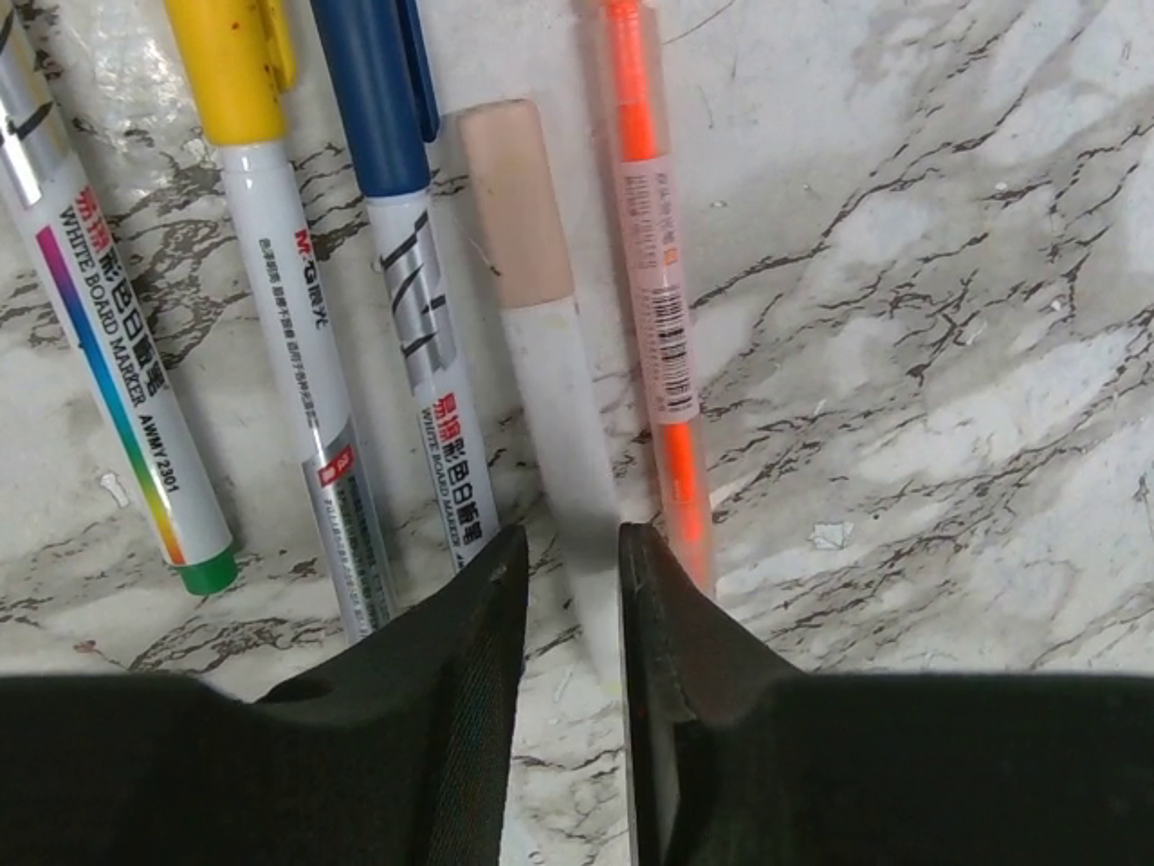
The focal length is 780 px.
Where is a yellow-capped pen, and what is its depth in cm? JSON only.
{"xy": [253, 58], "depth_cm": 10.4}
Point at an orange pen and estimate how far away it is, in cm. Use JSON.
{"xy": [646, 197], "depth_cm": 12.9}
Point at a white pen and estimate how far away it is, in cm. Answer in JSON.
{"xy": [18, 134], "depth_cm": 9.9}
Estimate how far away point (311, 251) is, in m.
0.119
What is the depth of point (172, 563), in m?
0.130
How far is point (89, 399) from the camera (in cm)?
12.4
